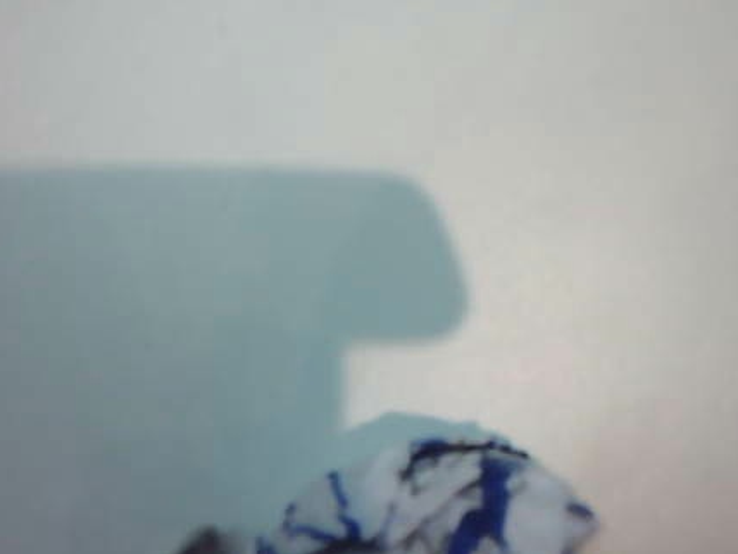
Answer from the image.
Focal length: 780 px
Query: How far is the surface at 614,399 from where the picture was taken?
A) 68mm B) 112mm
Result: B
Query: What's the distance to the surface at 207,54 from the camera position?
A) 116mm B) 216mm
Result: A
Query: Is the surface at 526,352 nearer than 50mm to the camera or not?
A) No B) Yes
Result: A
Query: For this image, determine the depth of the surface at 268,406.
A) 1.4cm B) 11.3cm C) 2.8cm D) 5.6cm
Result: B
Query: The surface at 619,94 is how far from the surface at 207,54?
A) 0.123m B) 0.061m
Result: B
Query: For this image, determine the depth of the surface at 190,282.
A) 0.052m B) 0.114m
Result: B
